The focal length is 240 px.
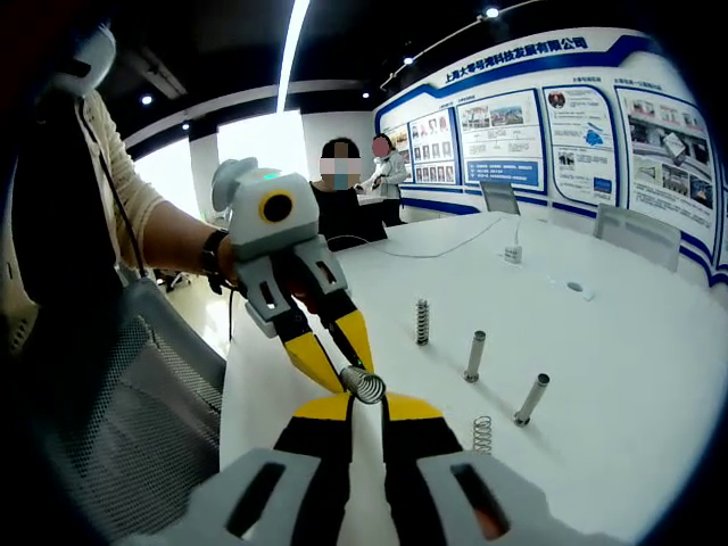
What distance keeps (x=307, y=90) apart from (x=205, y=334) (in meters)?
3.98

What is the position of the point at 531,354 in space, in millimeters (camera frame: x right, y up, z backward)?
(194, -86, -229)

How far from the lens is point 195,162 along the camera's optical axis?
10.316 feet

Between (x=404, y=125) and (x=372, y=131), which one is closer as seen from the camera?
(x=404, y=125)

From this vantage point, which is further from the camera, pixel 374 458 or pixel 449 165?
pixel 449 165

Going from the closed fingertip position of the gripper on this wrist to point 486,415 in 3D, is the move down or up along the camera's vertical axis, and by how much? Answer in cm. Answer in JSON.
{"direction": "down", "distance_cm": 5.9}

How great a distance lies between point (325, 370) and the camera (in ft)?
0.46

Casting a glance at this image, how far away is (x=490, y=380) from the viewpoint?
0.694ft

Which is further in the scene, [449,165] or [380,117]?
[380,117]

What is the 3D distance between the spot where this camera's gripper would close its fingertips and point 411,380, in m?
0.12

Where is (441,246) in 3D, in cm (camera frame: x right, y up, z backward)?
(19.9, 9.8, -63.1)

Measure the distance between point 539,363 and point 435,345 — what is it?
13.3cm

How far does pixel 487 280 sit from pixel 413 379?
0.902 feet

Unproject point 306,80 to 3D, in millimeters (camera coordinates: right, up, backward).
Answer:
(-951, 3088, -2623)

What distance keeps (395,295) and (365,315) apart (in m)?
0.08

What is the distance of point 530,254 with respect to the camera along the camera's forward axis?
1.695 feet

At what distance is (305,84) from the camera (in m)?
2.82

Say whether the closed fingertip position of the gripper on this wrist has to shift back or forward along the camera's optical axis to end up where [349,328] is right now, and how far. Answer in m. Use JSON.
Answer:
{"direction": "forward", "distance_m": 0.035}

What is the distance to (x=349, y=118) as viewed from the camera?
4.02 meters

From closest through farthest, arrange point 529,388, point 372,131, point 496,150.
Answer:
point 529,388, point 496,150, point 372,131

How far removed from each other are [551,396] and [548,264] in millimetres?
401

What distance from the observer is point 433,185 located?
321.4 centimetres

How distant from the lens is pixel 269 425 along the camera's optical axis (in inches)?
7.39

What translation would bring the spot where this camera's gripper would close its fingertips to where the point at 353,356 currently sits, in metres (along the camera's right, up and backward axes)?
(-0.014, 0.012, -0.031)

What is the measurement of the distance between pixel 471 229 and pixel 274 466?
0.87 m

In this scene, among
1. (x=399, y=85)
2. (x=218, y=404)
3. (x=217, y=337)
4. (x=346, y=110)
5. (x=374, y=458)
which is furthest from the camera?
(x=346, y=110)

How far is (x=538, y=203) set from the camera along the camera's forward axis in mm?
1792
